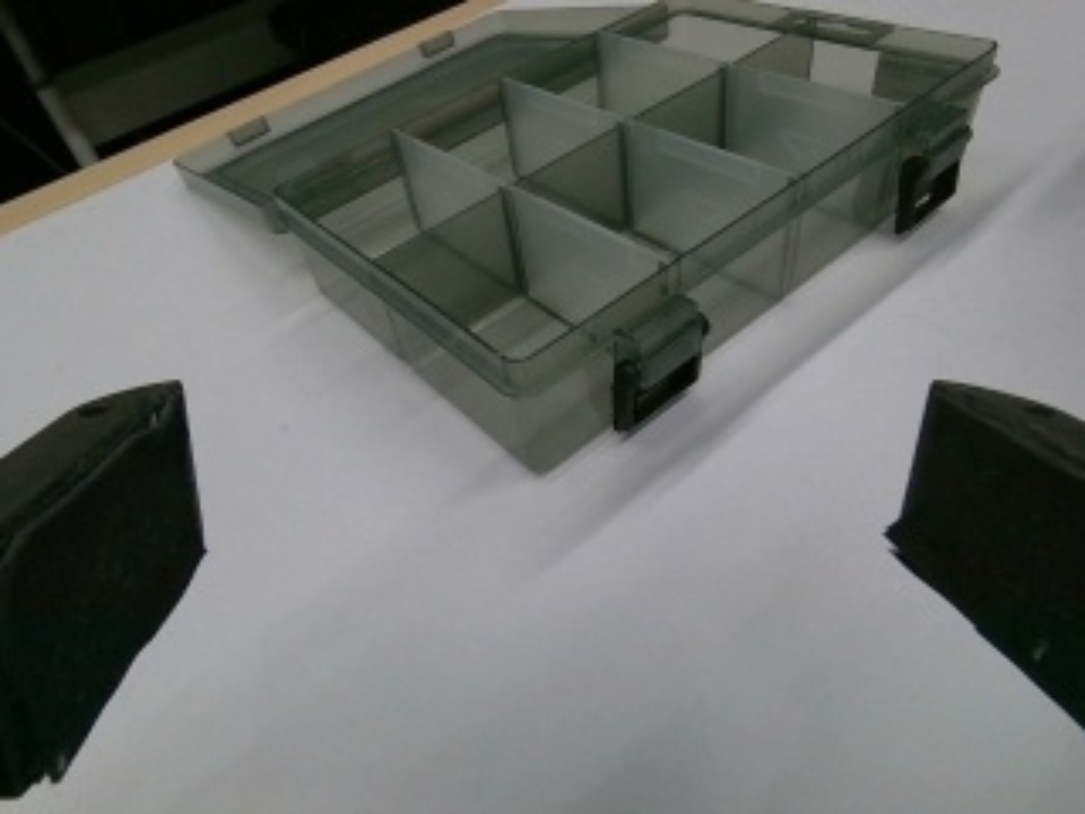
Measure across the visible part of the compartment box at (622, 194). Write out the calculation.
Real size ≈ 21.5 cm
Opposite edges: (353, 317), (967, 37)
Apparent size = sqrt((967 - 353)^2 + (317 - 37)^2) = 675 px
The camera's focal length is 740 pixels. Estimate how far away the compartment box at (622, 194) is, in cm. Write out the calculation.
Distance from the camera = focal length * real size / apparent size = 740 * 21.5 / 675 = 23.6 cm
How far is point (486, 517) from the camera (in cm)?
18.5
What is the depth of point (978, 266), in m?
0.22
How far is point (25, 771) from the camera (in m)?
0.06
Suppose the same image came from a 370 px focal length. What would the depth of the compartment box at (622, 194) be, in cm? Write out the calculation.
Distance from the camera = focal length * real size / apparent size = 370 * 21.5 / 675 = 11.8 cm
